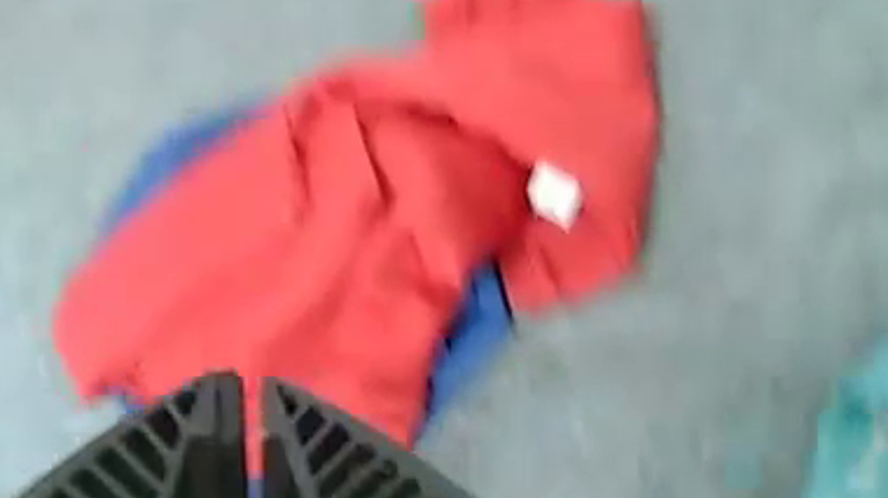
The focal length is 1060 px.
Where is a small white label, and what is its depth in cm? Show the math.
Location: (555, 192)
Edges: (529, 182), (579, 207)
Size in the image = sqrt((579 - 529)^2 + (207 - 182)^2) = 56 px
True size: about 1.7 cm
Depth = focal length * true size / size in the image = 1060 * 1.7 / 56 = 32.2 cm
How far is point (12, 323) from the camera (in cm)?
38.9
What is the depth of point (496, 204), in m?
0.338
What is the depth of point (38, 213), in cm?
40.8
